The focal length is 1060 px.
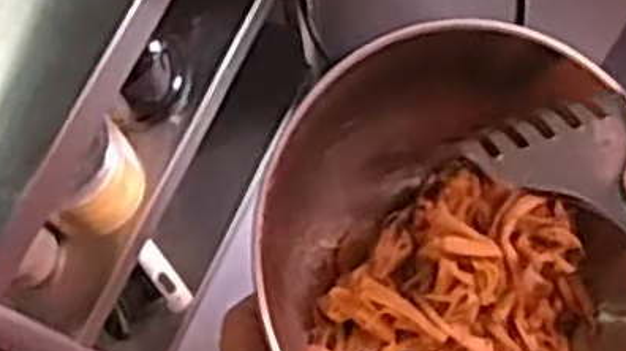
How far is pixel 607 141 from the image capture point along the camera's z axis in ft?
1.232

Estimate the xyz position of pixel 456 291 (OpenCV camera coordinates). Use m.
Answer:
(0.058, 0.047, 0.428)

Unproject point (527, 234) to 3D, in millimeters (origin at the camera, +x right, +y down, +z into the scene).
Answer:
(92, 25, 450)

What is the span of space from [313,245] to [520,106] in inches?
4.46

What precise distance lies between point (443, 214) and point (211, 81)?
440 millimetres

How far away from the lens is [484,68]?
0.495 metres

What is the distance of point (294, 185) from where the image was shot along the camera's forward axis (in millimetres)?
434

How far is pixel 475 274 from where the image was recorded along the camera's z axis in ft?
1.409

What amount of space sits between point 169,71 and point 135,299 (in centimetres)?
32.3

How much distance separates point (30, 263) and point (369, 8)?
20.63 inches

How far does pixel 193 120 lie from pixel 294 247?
1.351 ft

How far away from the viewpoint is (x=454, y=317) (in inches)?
16.88

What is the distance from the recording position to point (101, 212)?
772mm

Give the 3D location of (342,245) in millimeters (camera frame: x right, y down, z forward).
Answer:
(13, 31, 461)

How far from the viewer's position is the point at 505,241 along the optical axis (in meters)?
0.442

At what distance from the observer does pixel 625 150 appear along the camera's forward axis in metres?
0.369

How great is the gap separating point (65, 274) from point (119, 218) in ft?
0.214

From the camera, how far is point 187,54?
2.745 ft
